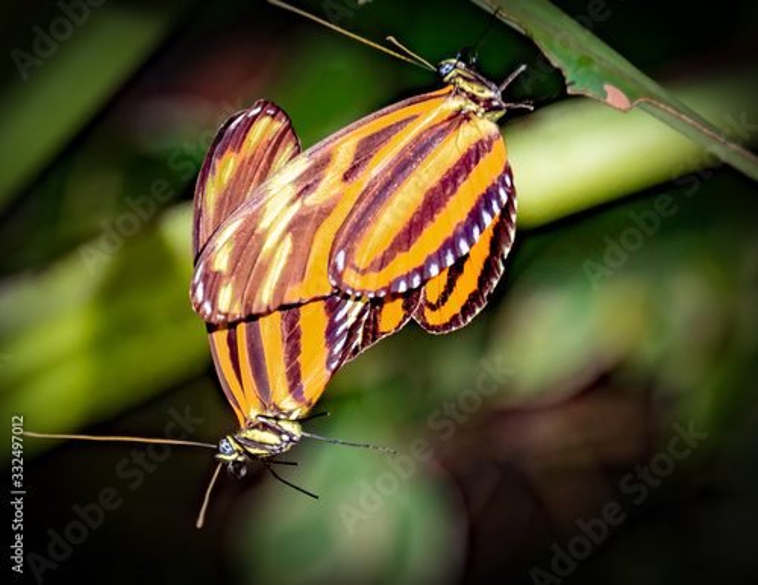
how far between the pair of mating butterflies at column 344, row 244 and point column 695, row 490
5.9 centimetres
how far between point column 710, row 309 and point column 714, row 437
1.7 centimetres
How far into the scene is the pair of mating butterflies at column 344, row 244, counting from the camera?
13.6 centimetres
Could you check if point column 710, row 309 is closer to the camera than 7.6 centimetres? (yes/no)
no
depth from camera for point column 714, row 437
15.2 centimetres
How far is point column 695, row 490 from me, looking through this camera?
15.2 centimetres
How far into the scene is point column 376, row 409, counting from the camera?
15.2 centimetres
